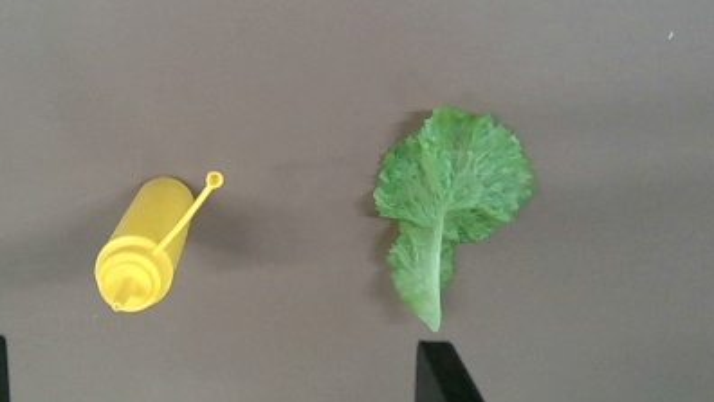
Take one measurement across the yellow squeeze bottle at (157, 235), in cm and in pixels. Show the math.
Real size ≈ 4.4 cm
Opposite edges: (123, 218), (183, 248)
Size in the image = √((183 − 123)² + (248 − 218)²) = 67 px
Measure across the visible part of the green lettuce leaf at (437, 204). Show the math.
Real size ≈ 14.4 cm
Opposite edges: (391, 272), (496, 121)
Size in the image = √((496 − 391)² + (272 − 121)²) = 184 px
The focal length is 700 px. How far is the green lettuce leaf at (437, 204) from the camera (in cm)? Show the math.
Depth = focal length × real size / size in the image = 700 × 14.4 / 184 = 54.8 cm
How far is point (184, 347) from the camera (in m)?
0.585
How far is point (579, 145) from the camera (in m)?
0.557
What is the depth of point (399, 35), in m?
0.541
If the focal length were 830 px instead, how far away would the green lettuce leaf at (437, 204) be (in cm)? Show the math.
Depth = focal length × real size / size in the image = 830 × 14.4 / 184 = 65.0 cm
